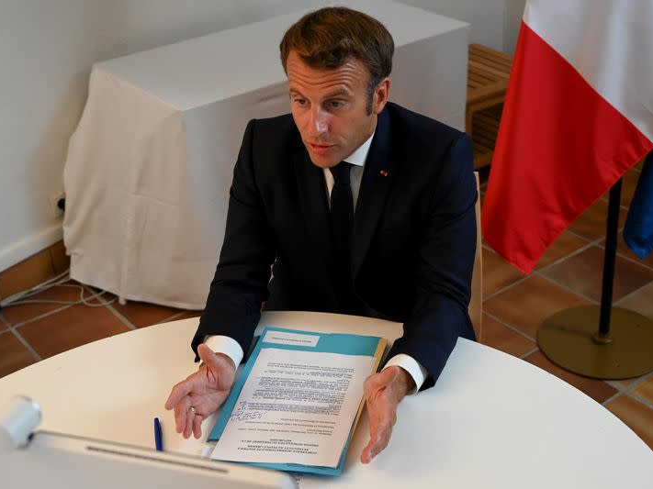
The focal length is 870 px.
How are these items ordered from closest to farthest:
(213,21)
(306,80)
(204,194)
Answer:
(306,80)
(204,194)
(213,21)

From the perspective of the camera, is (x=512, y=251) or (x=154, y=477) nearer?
(x=154, y=477)

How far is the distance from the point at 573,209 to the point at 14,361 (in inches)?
68.2

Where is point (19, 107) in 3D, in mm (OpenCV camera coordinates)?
(-996, -444, 2836)

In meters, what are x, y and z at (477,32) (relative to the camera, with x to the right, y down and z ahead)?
(0.72, -1.01, 4.15)

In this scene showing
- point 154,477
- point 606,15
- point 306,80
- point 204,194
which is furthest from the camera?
point 204,194

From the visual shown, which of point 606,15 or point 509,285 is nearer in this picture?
point 606,15

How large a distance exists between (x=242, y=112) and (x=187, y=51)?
47 cm

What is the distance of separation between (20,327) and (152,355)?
1.60 metres

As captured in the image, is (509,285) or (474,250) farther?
(509,285)

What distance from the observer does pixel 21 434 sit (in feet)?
2.41

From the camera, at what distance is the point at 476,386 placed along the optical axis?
1335 millimetres

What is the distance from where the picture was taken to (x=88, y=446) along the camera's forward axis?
735 mm

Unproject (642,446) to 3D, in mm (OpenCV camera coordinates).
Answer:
(436, 279, 1198)

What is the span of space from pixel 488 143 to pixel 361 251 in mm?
2283

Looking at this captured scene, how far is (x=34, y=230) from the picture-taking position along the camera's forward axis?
9.98ft

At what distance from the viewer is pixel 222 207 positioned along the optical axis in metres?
2.75

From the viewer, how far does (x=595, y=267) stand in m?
3.08

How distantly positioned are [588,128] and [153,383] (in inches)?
52.5

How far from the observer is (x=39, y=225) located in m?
3.05

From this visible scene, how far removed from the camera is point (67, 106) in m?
2.95

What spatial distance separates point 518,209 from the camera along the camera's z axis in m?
2.33

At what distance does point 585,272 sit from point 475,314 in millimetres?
1358
